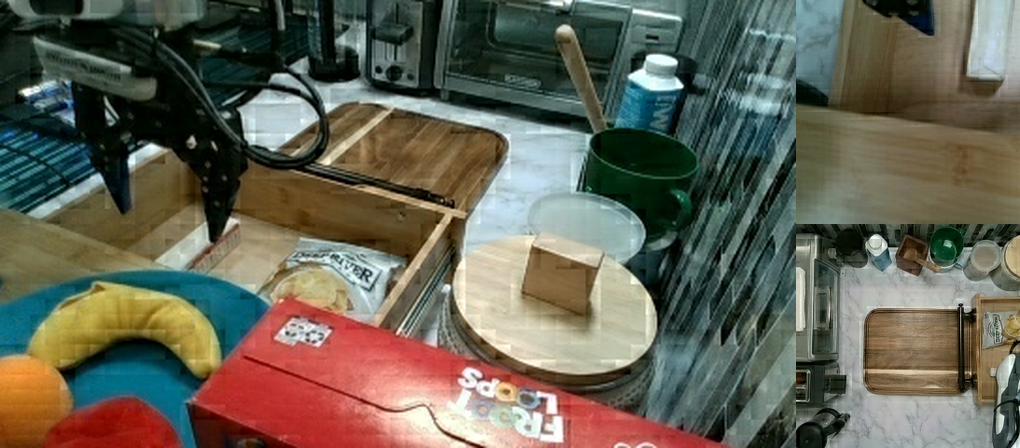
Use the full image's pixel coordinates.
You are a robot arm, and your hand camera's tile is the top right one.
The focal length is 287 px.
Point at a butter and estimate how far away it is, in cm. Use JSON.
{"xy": [988, 39], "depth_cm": 22.9}
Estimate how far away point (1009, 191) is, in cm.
15.2
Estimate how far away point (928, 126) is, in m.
0.161
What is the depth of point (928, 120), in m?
0.263
